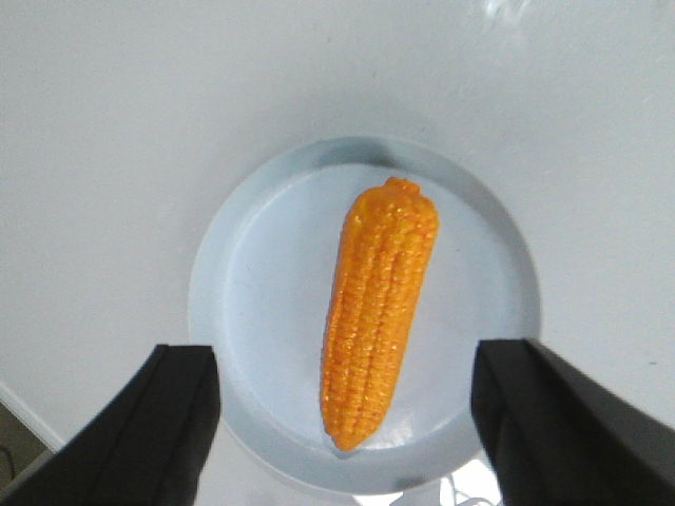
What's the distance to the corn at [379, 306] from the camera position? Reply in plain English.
From where the picture was taken, the corn at [379, 306] is about 9.5 inches away.
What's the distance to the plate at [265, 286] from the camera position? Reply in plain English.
From where the picture was taken, the plate at [265, 286] is about 11.7 inches away.
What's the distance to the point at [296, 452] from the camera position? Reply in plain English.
From where the picture was taken, the point at [296, 452] is about 11.4 inches away.
